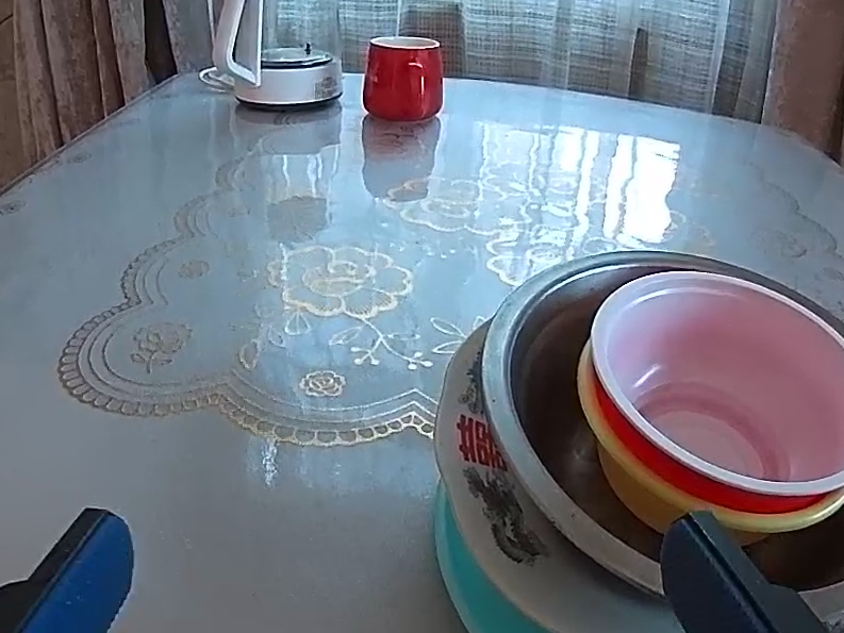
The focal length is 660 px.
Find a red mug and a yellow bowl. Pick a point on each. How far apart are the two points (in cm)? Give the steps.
Red mug: at (401, 77), depth ≈ 67.2 cm
Yellow bowl: at (624, 462), depth ≈ 18.9 cm
Gap in the image plane ≈ 31.5 cm
Depth gap = 67.2 - 18.9 = 48.3 cm
Total distance = sqrt(gap in the image plane^2 + depth gap^2) = sqrt(31.5^2 + 48.3^2) = 57.7 cm
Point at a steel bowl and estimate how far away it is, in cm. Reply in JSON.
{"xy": [549, 366], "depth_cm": 23.2}
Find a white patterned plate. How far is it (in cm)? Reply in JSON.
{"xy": [484, 462], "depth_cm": 20.0}
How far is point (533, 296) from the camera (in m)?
0.24
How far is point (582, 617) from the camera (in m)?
0.15
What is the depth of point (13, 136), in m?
1.33
